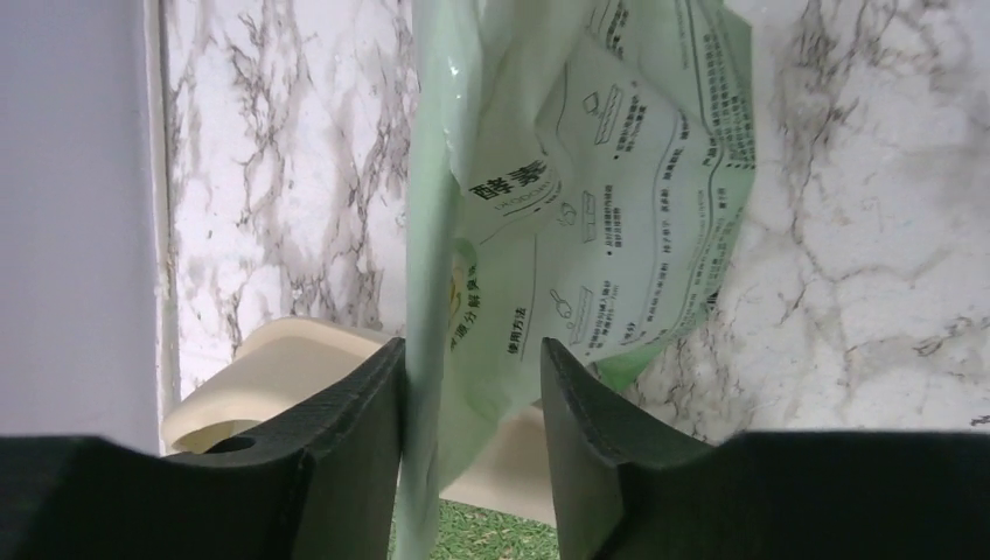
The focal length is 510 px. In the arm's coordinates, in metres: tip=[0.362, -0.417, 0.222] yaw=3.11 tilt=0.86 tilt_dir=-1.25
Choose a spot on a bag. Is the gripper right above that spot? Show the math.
Bag: pixel (595, 201)
Going straight down, the gripper lands at: (475, 349)
Offset right in the image ≈ 0.023 m
Offset up in the image ≈ 0.048 m
Image right, in the arm's axes = (cos(yaw), sin(yaw)) = (cos(3.11), sin(3.11)) = (-1.000, 0.032)
Image up, in the arm's axes = (-sin(yaw), cos(yaw)) = (-0.032, -1.000)
Move = offset right × image right + offset up × image up = 0.023 × (-1.000, 0.032) + 0.048 × (-0.032, -1.000) = (-0.025, -0.047) m
New position = tip + move = (0.362, -0.417) + (-0.025, -0.047) = (0.337, -0.464) m
Length of the move = √((-0.025)² + (-0.047)²) = 0.053 m
Lined up (within 0.02 m)? 0.053 ≥ 0.02, so no
